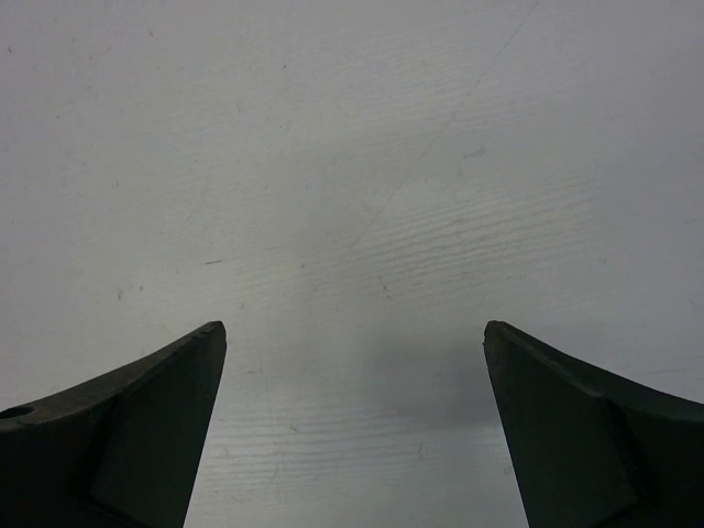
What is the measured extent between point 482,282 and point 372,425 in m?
0.086

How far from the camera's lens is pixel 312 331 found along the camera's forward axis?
21.7cm

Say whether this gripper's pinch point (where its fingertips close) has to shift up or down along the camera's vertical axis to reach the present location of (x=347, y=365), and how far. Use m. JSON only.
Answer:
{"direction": "down", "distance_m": 0.029}

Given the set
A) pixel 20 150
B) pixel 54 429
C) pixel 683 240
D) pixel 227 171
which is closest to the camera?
pixel 54 429

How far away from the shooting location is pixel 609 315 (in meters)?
0.187

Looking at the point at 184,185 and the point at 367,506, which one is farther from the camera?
the point at 184,185

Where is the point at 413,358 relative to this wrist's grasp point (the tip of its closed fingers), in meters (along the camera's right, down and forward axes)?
(0.026, 0.023, 0.056)

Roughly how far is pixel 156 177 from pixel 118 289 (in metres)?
0.068

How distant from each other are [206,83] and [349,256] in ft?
0.426

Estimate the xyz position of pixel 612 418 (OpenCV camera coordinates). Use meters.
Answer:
(0.044, 0.026, 0.076)

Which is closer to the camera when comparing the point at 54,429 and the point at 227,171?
the point at 54,429

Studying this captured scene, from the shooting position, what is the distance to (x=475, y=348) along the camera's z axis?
0.199 meters

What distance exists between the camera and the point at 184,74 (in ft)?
0.802

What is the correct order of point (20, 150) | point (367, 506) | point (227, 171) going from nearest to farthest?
point (367, 506), point (227, 171), point (20, 150)

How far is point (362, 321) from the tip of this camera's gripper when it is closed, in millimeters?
63

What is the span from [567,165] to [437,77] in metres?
0.075

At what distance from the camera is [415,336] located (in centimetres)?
20.6

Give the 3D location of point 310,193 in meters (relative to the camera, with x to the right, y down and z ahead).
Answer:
(-0.026, -0.040, 0.223)

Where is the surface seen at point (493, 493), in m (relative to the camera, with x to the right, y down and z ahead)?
(0.059, 0.100, 0.192)

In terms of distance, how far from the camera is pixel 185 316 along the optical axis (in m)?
0.235

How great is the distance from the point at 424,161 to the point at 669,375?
142 mm

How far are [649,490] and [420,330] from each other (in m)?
0.140

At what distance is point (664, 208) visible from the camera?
18.5 centimetres

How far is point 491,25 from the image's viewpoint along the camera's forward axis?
0.205 meters

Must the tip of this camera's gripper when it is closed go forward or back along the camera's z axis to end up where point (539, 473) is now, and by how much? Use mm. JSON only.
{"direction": "back", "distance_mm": 44}

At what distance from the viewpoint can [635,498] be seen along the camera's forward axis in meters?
0.070

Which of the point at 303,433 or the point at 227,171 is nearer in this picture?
the point at 303,433
